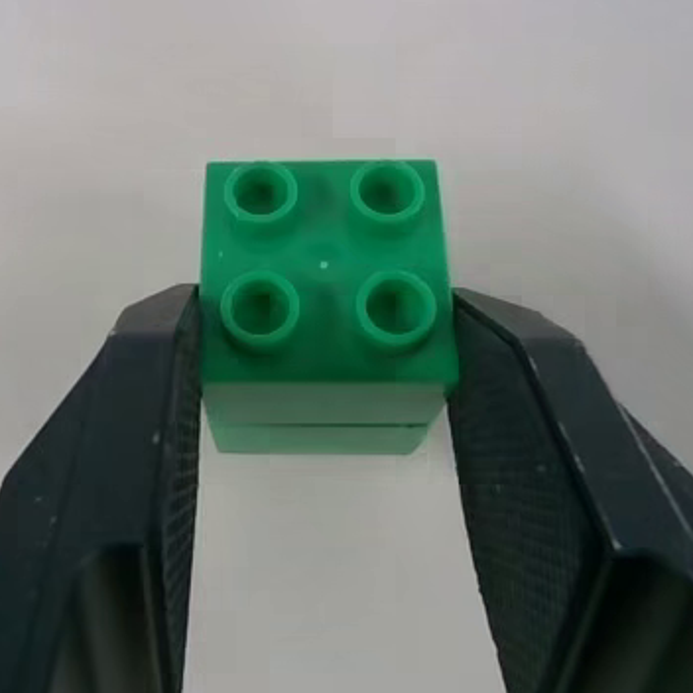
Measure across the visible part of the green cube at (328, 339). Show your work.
True size ~ 4.1 cm
Edges: (328, 160), (328, 453)
Size in pixels = 453 - 160 = 293 px
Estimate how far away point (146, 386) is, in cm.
7.2
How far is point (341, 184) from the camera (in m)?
0.103
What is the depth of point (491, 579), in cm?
7.8
